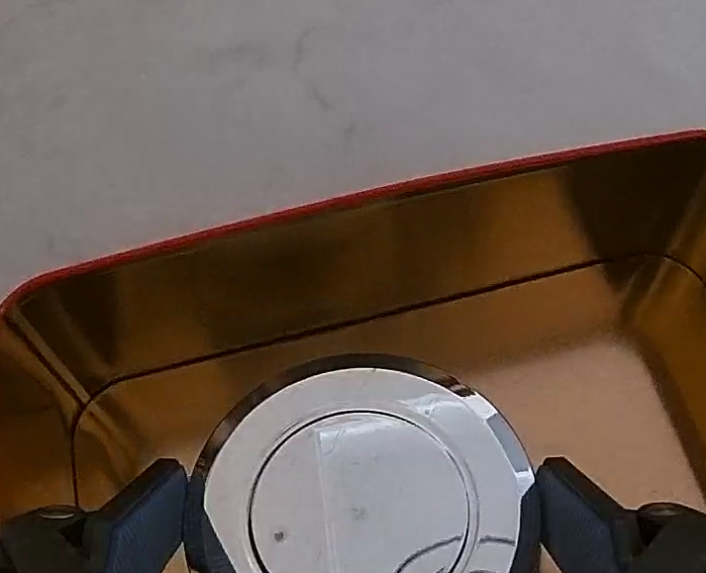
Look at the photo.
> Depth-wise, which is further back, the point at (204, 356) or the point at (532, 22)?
The point at (532, 22)
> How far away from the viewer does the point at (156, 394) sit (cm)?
~19.0 cm
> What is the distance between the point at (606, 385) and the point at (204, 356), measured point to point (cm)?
~10.8 cm
